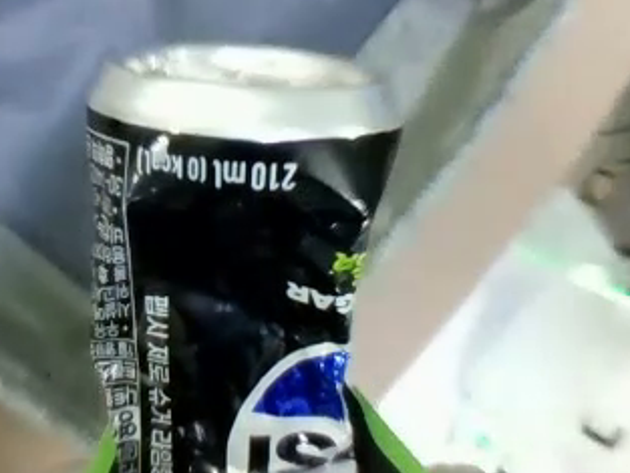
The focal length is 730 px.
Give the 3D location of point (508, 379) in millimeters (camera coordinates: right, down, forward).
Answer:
(149, 107, 537)

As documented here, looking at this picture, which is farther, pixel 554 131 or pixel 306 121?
pixel 554 131

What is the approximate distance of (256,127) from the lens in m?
0.107

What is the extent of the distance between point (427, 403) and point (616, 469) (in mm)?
185

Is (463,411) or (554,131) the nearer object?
(554,131)

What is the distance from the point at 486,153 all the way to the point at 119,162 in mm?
308

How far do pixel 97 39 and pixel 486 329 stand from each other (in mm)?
388

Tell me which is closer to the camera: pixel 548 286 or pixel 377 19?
pixel 377 19

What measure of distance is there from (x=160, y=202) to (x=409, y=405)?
502 mm

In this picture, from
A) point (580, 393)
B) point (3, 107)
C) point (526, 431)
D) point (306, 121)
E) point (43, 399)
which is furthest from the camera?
point (526, 431)

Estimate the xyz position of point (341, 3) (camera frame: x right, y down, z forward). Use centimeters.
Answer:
(1.5, -11.1, 33.7)

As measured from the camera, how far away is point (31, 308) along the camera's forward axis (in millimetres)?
308

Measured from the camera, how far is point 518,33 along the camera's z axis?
299mm

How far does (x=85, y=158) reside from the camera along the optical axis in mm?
308

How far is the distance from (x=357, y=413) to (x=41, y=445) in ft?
0.828

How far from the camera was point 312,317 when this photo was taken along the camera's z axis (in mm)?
117

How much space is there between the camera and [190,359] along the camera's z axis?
0.377 feet

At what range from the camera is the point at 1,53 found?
0.284 metres

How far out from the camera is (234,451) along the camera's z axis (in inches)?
4.64

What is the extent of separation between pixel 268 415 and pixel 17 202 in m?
0.224

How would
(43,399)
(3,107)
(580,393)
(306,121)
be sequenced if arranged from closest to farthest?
(306,121) → (43,399) → (3,107) → (580,393)

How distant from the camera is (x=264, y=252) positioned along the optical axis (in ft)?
0.367

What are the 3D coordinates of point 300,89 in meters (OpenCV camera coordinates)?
(-0.002, -0.022, 0.108)
